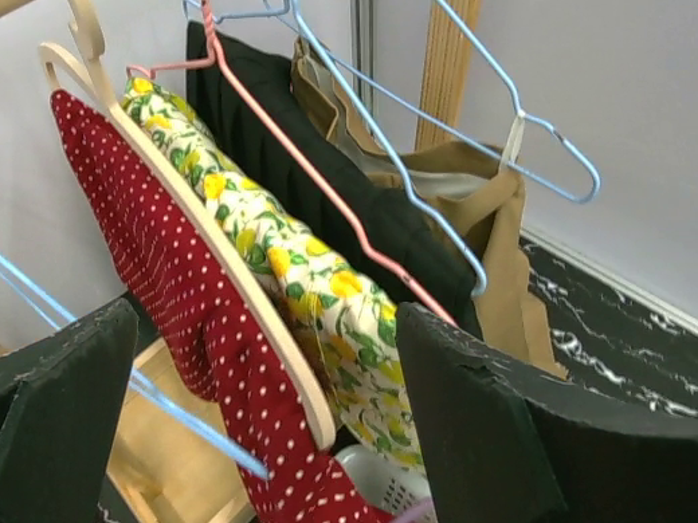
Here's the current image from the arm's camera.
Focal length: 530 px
how far left or right do the fingers have to go to be in line with the cloth at (308, 506)
(Unit: meters) Count right as positive.
=> +0.021
Robot, how far are your fingertips from the white basket at (388, 488)? (Unit: meters)
=> 0.449
For alignment with the black garment at (395, 227), what lateral step should the arm take? (Unit: meters) Count right as positive.
=> +0.088
